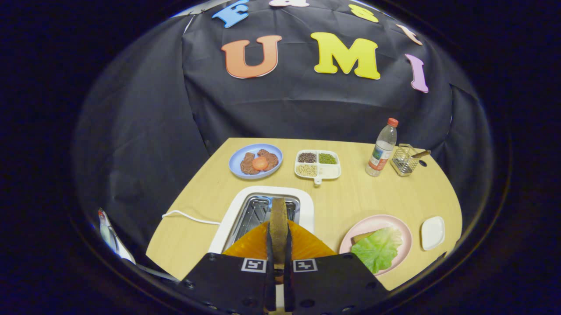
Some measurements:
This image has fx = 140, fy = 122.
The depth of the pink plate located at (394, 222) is 245 mm.
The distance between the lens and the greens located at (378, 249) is 192 mm.
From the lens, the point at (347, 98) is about 616 mm away.
